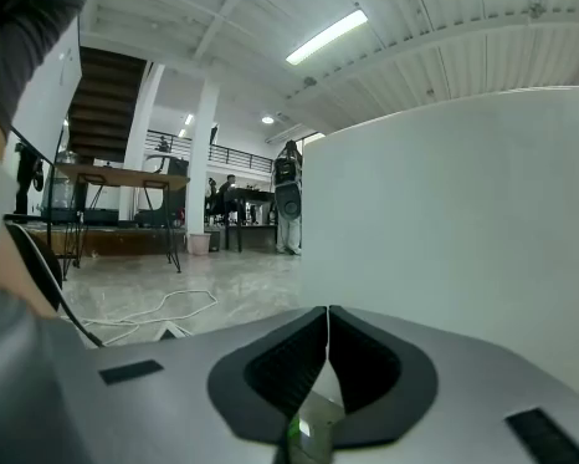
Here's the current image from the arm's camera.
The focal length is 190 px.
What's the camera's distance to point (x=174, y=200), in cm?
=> 282.1 centimetres.
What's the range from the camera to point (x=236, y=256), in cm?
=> 243.1 centimetres.
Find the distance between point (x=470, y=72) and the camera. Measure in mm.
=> 1529 millimetres.
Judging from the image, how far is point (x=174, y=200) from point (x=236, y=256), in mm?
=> 1449 millimetres.
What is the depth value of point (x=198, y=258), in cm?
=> 229.8 centimetres.
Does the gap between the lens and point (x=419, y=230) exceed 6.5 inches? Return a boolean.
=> True
